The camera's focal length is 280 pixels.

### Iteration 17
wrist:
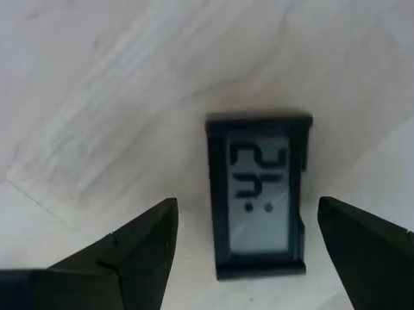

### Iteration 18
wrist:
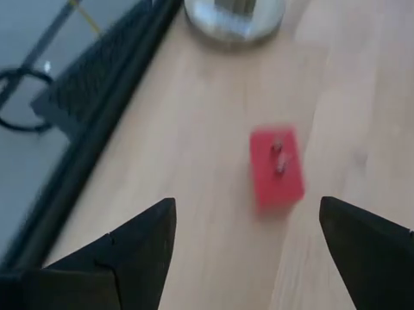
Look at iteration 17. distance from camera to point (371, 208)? 114 mm

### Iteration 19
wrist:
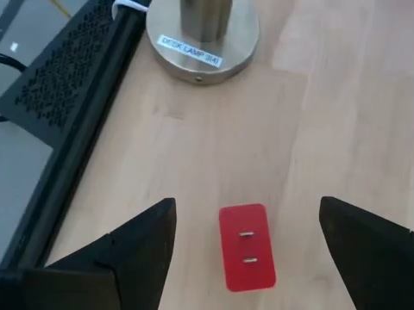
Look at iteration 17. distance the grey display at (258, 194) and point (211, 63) 49 mm
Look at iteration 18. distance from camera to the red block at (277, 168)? 157 mm
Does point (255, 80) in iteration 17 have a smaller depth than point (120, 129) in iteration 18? yep
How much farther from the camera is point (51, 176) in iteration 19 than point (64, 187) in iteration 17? 96 mm
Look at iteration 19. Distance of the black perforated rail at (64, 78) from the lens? 577 mm
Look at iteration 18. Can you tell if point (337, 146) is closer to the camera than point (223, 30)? yep
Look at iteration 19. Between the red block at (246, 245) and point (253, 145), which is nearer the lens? the red block at (246, 245)
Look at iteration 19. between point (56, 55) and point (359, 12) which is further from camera point (56, 55)
